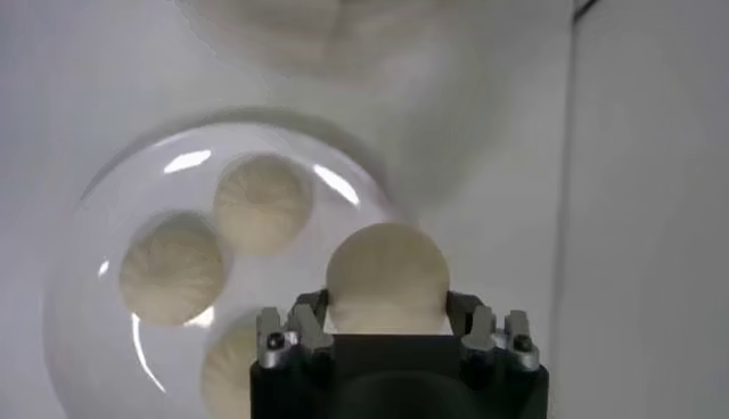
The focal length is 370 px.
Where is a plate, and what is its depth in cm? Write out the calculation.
Pixel: (122, 362)
Edge pixels: (57, 393), (307, 137)
Span in the image = √((307 − 57)² + (393 − 137)²) = 358 px
Actual span ≈ 33.7 cm
Distance from the camera = focal length × actual span / span in the image = 370 × 33.7 / 358 = 34.8 cm
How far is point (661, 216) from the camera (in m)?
0.29
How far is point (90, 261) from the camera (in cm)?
34.0
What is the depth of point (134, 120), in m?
0.37
